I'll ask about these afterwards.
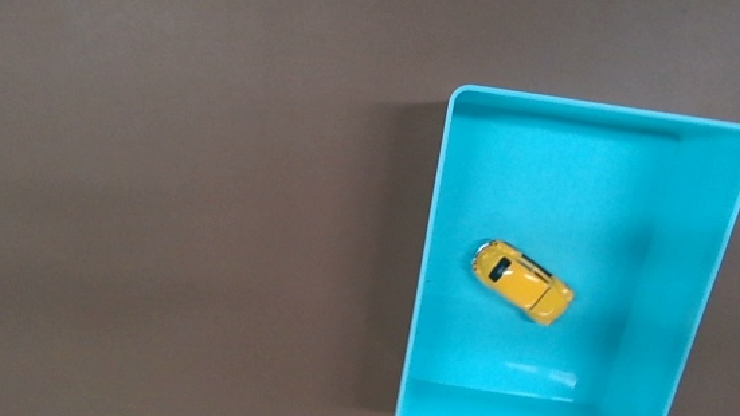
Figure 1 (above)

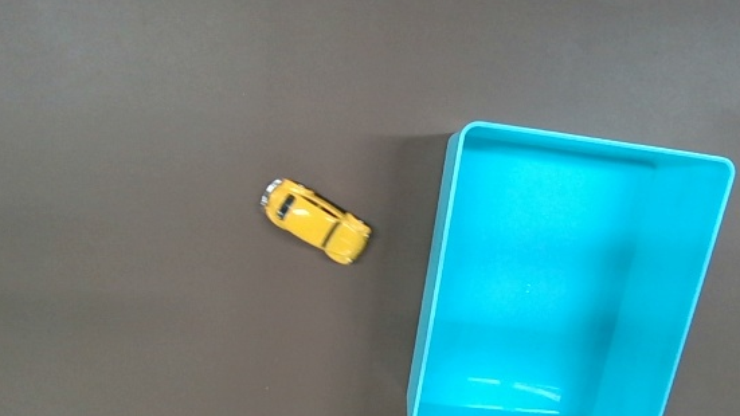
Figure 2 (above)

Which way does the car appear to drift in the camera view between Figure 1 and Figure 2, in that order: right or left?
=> left
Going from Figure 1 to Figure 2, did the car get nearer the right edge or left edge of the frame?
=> left edge
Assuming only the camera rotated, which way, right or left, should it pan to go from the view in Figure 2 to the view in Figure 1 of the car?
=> left
